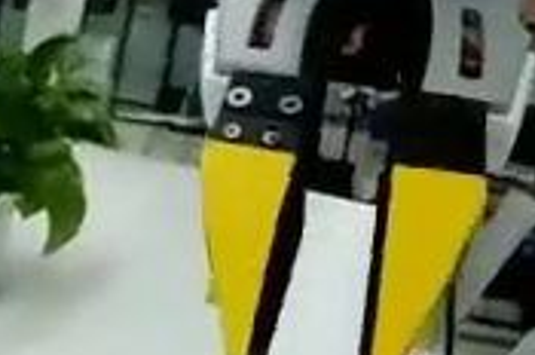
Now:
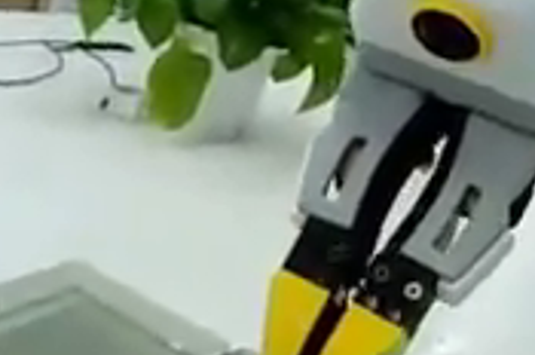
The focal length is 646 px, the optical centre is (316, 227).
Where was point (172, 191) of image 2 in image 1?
out of view
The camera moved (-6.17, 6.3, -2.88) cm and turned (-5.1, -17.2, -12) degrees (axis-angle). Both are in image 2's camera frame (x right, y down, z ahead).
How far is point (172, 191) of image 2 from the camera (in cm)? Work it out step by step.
In image 1: out of view, so can't triangulate
Depth ≈ 58.5 cm
